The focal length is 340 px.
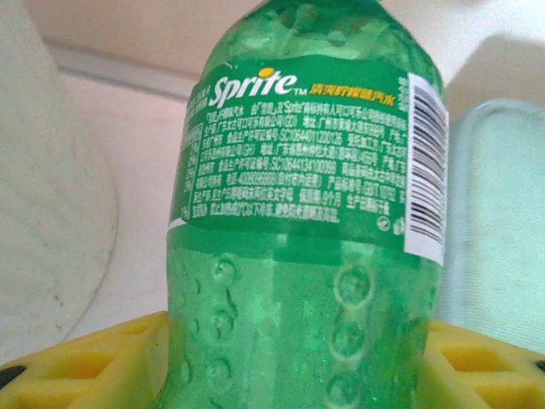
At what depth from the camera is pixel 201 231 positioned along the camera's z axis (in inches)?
2.54

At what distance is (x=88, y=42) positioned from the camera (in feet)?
0.92

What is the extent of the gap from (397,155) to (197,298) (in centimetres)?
4.6

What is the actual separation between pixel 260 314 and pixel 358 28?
0.06 metres

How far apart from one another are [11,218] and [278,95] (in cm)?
10.2

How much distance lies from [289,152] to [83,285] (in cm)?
17.4

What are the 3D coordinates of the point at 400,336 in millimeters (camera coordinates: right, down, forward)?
(23, 24, 61)

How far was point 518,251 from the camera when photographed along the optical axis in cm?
15.4

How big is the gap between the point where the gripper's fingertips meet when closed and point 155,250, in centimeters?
15.5

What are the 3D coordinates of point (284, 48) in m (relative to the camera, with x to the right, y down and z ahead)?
(0.002, -0.030, 0.066)

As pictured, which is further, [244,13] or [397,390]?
[244,13]

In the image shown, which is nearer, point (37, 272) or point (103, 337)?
point (103, 337)

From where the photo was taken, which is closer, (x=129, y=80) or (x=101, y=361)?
(x=101, y=361)

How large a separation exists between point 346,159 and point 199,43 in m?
0.25

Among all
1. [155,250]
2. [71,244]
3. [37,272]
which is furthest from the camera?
[155,250]

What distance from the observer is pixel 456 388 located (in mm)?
56

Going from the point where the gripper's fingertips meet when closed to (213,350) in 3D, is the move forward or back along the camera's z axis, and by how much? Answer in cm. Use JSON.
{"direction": "back", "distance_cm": 3.4}

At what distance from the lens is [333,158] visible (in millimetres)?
61

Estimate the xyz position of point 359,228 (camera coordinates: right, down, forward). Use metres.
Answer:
(0.015, 0.004, 0.059)

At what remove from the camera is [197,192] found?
2.66 inches

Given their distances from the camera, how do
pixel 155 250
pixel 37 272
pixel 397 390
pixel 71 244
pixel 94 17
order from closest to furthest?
pixel 397 390 < pixel 37 272 < pixel 71 244 < pixel 155 250 < pixel 94 17

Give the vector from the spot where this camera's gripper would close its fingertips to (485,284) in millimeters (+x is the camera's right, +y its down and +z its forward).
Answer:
(93, 1, 54)

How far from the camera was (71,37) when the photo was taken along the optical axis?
10.96 inches

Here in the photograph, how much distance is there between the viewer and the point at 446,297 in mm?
149

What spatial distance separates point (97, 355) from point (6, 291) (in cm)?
7.2

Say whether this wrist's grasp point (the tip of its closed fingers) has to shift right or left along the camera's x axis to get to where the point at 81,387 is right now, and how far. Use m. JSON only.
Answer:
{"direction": "left", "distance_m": 0.035}

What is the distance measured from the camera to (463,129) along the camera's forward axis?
18.3 centimetres
